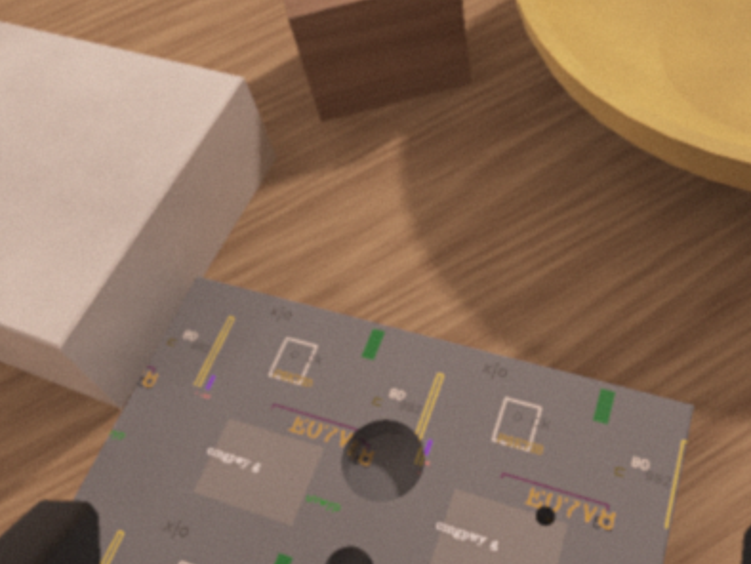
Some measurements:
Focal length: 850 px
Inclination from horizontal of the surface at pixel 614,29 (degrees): 31°
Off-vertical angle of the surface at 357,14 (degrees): 0°
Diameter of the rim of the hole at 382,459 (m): 0.022 m
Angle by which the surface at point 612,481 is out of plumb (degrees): 90°
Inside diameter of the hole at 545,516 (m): 0.005 m
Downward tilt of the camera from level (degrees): 57°
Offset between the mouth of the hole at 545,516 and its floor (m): 0.010 m
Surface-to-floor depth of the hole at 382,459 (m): 0.010 m
